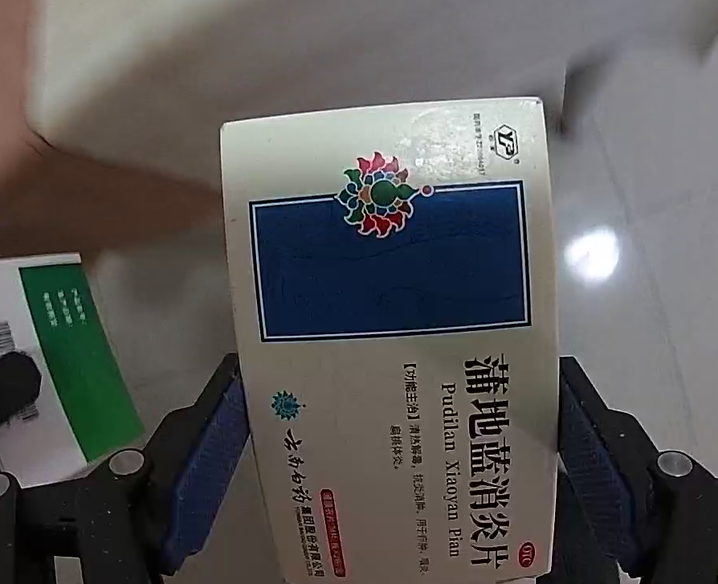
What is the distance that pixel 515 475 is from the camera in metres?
0.11

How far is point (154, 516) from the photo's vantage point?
2.78 inches

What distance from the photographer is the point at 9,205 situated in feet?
0.86

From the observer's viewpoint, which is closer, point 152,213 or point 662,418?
point 152,213

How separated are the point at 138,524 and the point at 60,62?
0.748ft

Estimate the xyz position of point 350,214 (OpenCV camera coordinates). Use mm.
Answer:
(-2, -17, 110)

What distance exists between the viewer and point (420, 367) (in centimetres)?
11.1

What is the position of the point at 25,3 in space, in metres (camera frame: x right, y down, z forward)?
(-0.211, -0.166, 0.215)

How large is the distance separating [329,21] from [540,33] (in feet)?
0.47

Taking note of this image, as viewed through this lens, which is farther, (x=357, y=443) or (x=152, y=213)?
(x=152, y=213)

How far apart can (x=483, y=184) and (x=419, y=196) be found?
0.01m

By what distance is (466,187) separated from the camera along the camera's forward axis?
10.6 centimetres

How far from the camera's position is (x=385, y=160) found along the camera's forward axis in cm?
10.8

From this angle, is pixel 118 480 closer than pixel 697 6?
Yes

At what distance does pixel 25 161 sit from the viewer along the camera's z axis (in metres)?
0.23

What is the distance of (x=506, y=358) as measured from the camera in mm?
108

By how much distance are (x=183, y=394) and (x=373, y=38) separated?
3.062ft
